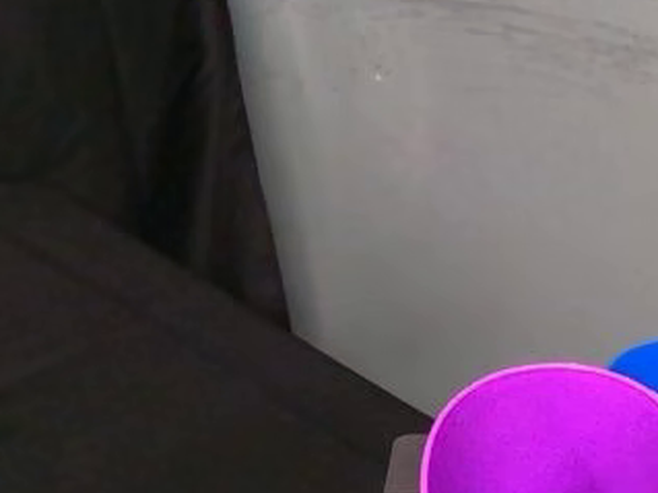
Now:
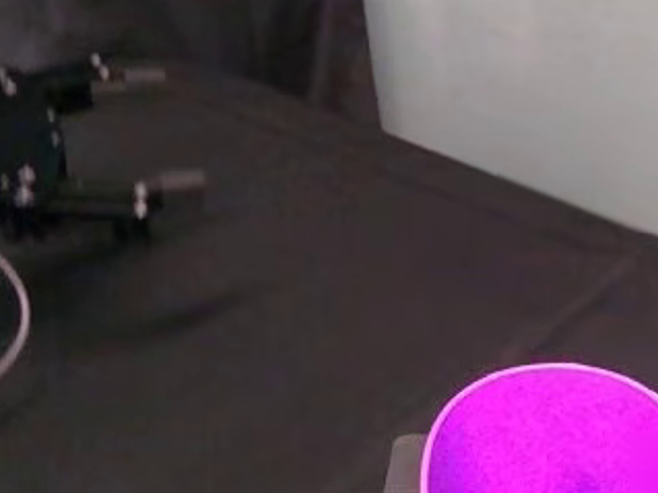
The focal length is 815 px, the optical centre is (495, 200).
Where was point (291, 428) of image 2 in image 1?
out of view
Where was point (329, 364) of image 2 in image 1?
out of view
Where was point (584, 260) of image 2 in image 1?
out of view
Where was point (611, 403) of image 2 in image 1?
moved
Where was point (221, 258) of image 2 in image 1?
out of view
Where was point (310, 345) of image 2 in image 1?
out of view
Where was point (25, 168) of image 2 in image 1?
out of view
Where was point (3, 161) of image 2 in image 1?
out of view
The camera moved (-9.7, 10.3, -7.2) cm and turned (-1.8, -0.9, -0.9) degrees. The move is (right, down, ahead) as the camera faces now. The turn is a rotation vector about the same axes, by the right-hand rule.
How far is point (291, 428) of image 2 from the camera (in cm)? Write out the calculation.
In image 1: out of view, so can't triangulate
Estimated depth ≈ 35.5 cm
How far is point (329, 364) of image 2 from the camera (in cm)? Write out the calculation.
In image 1: out of view, so can't triangulate
Estimated depth ≈ 39.5 cm
